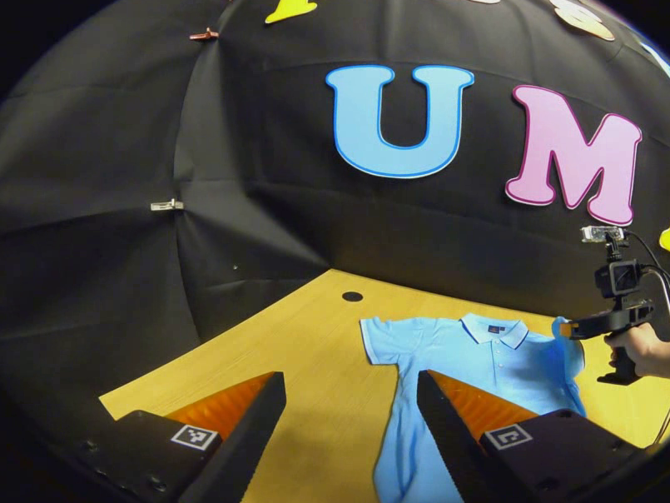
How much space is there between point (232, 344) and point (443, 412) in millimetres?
430

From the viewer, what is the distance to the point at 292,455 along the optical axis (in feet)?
0.759

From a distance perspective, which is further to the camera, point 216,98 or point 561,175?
point 216,98

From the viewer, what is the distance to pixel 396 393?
343mm

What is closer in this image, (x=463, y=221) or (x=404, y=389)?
(x=404, y=389)

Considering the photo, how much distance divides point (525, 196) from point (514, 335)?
344 mm

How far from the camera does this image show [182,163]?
634 mm

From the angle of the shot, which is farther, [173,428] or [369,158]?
[369,158]

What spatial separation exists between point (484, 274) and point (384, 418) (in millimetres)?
462

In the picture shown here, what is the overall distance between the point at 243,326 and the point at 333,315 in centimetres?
19.4

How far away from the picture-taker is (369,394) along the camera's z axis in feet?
1.133

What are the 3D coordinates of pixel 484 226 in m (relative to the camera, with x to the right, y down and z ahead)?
(0.336, -0.065, 0.531)

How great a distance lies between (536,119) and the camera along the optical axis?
361 millimetres

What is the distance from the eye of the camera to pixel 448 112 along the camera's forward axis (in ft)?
1.462

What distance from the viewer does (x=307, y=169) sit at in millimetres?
648

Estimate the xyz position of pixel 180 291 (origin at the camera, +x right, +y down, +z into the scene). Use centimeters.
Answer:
(-47.2, 13.5, 70.4)

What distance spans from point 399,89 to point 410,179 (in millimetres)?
238

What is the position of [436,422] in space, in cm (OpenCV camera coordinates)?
(4.8, 9.6, 9.8)

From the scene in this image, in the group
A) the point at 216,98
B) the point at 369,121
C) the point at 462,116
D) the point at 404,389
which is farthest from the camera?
the point at 216,98

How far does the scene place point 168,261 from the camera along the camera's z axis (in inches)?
25.93

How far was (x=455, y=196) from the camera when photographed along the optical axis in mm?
532

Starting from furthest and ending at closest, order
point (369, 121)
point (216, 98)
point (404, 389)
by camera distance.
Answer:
point (216, 98) → point (369, 121) → point (404, 389)

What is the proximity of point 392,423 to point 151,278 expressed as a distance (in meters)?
0.699
